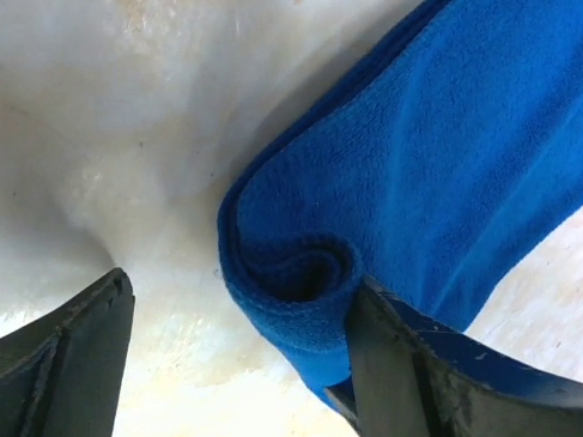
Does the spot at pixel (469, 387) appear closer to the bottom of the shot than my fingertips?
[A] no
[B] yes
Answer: B
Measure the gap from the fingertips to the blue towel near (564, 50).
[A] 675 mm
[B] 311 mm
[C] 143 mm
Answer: C
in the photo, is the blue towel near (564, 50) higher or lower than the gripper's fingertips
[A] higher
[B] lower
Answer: A
